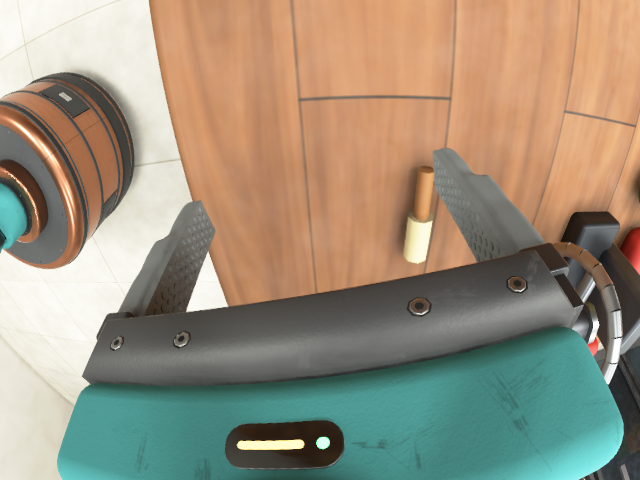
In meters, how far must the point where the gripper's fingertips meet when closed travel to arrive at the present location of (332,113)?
0.14

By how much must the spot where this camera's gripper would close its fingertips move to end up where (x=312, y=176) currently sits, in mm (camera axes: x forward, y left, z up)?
(145, 5, 35)

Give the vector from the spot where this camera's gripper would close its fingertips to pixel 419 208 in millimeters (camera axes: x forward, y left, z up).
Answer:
(144, -94, 7)

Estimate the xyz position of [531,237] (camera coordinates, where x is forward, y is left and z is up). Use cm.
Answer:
(8.1, -6.1, 0.1)

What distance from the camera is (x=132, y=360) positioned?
63mm

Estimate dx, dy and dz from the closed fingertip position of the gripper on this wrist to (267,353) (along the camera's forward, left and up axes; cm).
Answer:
(-9.2, 0.8, -4.4)

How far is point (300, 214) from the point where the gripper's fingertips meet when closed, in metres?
0.17

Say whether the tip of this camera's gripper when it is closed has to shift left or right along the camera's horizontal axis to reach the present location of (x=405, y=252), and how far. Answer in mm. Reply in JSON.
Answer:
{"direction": "right", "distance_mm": 90}

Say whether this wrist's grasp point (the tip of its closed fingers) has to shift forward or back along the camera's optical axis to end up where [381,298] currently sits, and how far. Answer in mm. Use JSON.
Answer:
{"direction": "back", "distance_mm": 88}

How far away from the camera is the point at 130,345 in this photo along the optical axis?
67mm

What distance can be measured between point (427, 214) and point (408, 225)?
0.02m

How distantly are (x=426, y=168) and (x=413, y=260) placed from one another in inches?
3.88

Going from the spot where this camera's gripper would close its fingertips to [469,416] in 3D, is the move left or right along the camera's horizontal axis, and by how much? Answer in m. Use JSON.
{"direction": "right", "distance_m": 0.023}

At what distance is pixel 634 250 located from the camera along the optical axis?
313 millimetres

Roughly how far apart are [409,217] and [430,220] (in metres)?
0.02

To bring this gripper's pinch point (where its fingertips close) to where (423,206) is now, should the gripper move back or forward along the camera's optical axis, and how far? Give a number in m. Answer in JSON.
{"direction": "forward", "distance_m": 0.141}

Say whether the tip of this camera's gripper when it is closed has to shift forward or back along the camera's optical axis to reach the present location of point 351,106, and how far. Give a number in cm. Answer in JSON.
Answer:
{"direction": "forward", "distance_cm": 10.5}

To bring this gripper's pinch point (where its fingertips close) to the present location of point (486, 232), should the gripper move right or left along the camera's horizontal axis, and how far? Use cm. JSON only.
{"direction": "right", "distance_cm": 5.2}

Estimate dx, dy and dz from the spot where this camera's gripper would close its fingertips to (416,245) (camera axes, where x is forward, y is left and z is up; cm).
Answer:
(16.5, -9.7, -2.8)

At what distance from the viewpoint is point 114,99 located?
36.76 inches
